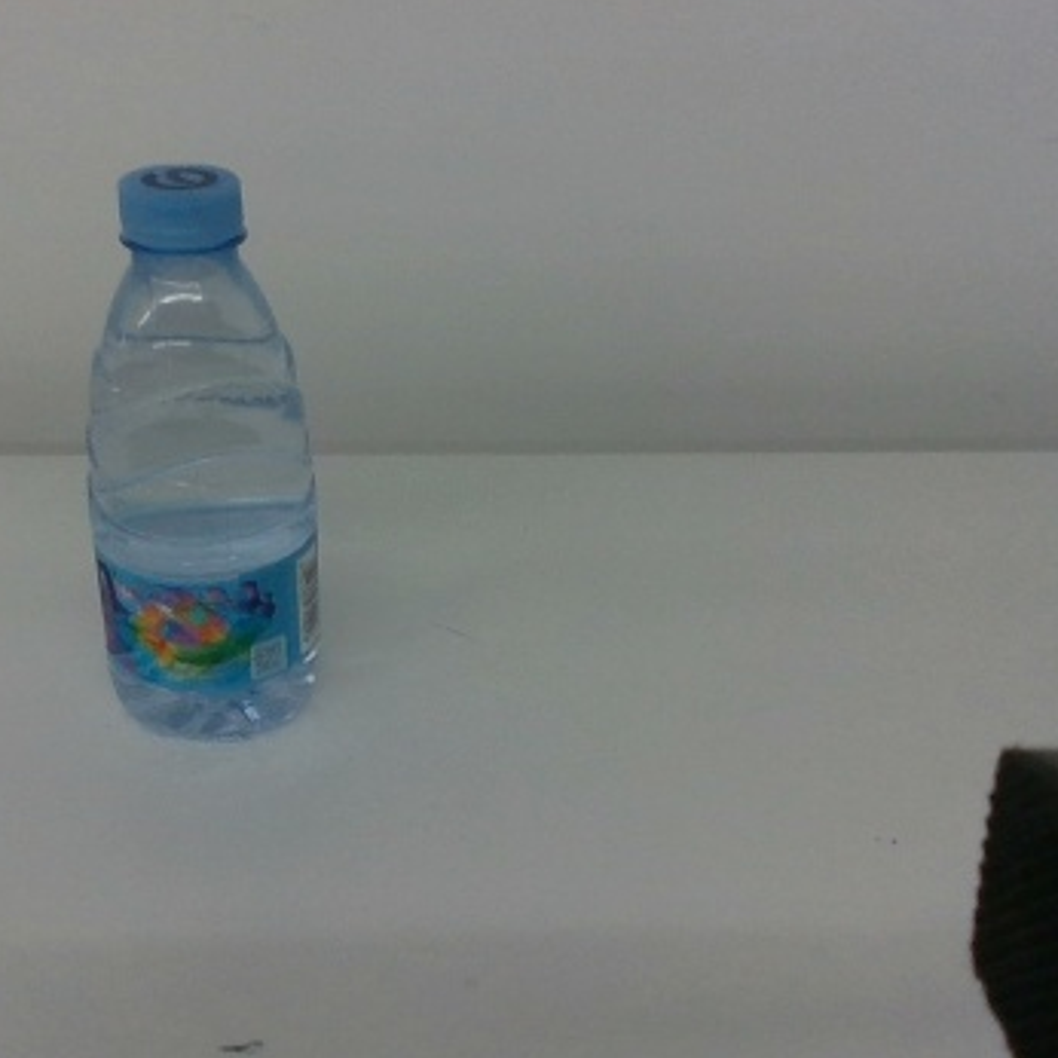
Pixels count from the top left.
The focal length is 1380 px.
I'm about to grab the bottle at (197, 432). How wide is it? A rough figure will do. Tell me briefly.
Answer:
Width-wise, the bottle at (197, 432) comes in at 6 centimeters.
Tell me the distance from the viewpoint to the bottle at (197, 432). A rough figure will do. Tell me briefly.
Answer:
The estimated depth of the bottle at (197, 432) from the camera is 36 centimeters.
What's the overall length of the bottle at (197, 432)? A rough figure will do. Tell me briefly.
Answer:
At its longest, the bottle at (197, 432) measures roughly 16 centimeters.
